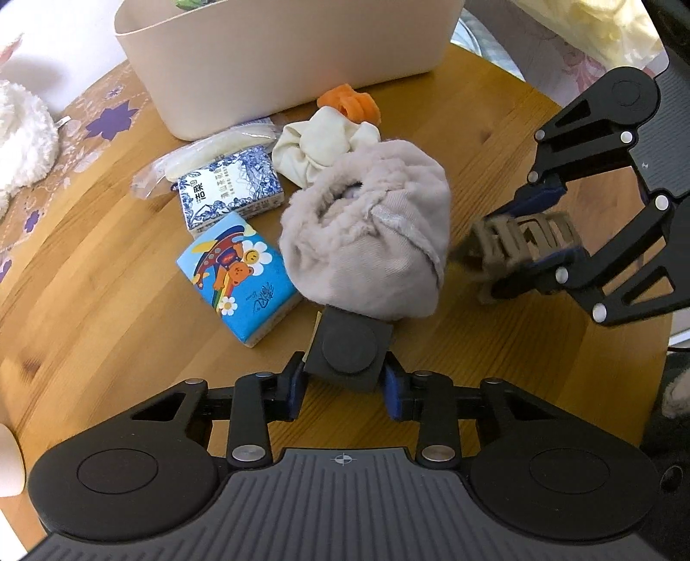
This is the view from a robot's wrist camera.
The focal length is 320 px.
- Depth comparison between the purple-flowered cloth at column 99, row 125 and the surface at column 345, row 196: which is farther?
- The purple-flowered cloth at column 99, row 125 is the more distant one.
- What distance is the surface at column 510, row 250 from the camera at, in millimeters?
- Roughly 144 mm from the viewpoint.
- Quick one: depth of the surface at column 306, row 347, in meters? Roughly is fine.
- Estimated at 0.18 m.
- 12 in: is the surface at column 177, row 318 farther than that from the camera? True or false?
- false
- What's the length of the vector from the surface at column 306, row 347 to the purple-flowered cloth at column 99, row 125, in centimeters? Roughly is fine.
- It comes to 33 cm.
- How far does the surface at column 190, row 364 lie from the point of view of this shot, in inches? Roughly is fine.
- Looks like 7 in.
